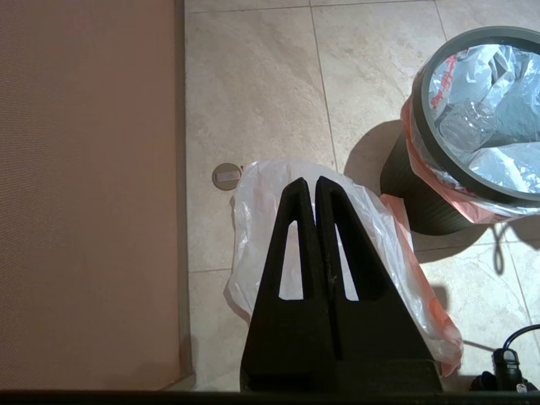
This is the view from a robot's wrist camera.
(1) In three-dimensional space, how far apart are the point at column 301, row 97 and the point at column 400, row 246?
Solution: Roughly 0.432 metres.
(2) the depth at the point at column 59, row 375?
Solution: That's 0.294 metres.
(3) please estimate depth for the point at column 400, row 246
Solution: Maybe 0.542 metres.
